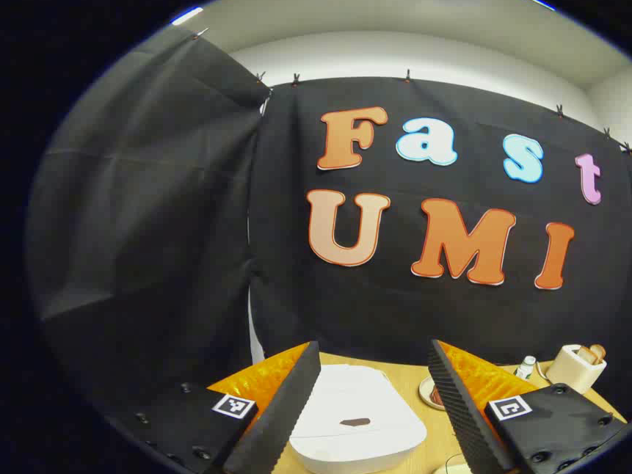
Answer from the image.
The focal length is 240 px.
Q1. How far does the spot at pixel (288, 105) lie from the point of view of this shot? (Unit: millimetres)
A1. Somewhere near 987mm.

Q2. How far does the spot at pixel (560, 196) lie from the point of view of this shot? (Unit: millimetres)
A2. Somewhere near 521mm.

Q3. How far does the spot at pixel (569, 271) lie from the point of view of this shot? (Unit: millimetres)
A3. Somewhere near 499mm.

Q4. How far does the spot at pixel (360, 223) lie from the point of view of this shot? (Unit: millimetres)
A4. Somewhere near 857mm.

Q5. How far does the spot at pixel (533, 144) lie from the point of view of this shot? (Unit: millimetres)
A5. Somewhere near 565mm.

